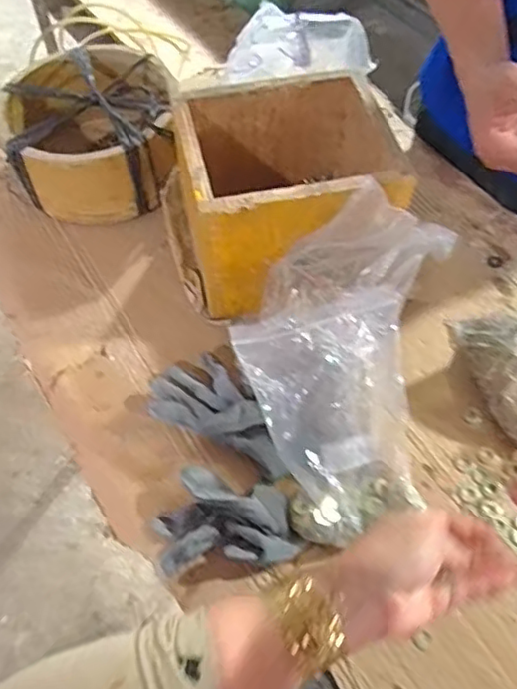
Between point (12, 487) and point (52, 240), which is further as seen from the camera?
point (12, 487)

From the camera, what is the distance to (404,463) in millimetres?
569

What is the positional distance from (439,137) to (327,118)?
0.774 feet

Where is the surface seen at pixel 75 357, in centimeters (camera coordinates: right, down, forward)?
(-20.2, 1.4, 65.9)

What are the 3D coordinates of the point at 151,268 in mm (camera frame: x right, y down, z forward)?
(-131, -94, 734)

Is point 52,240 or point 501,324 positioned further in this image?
point 52,240

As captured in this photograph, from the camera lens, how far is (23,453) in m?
1.496

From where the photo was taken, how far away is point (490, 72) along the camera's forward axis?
52.8 centimetres

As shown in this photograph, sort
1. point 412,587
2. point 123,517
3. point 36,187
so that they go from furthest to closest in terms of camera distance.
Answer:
point 36,187
point 123,517
point 412,587

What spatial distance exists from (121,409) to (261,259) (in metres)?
0.214

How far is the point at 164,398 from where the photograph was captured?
60.7 centimetres

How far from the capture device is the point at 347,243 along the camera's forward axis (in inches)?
23.21

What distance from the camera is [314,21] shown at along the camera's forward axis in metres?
0.764

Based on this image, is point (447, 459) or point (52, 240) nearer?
point (447, 459)

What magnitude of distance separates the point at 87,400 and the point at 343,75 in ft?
1.471

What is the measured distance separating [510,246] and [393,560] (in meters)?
0.523

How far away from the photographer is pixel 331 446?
56.3cm

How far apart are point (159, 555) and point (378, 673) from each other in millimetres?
211

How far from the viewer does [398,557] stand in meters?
0.368

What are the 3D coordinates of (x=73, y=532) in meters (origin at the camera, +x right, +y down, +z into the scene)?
(-0.427, 0.434, 1.386)

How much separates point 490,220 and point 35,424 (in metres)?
1.206

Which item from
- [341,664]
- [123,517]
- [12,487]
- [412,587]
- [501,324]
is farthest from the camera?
[12,487]

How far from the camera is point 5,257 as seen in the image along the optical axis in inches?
29.58
